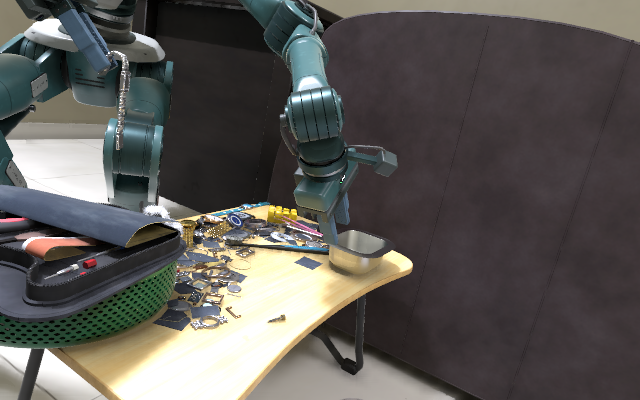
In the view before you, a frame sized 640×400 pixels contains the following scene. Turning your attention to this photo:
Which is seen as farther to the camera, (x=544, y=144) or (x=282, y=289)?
(x=544, y=144)

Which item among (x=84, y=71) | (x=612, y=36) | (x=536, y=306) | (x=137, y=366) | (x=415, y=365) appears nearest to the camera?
(x=137, y=366)

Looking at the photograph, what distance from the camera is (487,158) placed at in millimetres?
807

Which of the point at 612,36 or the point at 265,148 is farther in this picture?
the point at 265,148

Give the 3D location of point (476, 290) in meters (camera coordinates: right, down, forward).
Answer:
(0.303, 0.175, 0.848)

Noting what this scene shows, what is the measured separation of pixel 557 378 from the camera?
0.79 meters

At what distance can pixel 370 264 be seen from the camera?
0.73 metres

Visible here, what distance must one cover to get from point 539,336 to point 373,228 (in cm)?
37.1

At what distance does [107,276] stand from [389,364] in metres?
0.73

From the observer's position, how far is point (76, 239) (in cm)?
46.1

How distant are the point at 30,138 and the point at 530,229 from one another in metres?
2.52

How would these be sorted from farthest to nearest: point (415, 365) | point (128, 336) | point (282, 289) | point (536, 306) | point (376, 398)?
point (415, 365) > point (376, 398) > point (536, 306) > point (282, 289) > point (128, 336)

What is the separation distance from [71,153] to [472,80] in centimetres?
210.5

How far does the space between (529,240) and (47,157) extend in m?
2.13

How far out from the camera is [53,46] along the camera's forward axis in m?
1.00

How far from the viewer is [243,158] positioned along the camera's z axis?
124.8 cm

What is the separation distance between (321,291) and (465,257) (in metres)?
0.35

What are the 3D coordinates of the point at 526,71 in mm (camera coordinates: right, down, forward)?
(357, -222, 757)

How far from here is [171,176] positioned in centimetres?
141.1

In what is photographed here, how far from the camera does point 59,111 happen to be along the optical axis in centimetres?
244.7

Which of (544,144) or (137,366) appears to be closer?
(137,366)

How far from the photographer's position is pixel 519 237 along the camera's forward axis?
0.80 metres

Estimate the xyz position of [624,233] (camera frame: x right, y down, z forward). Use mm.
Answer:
(496, 55, 714)
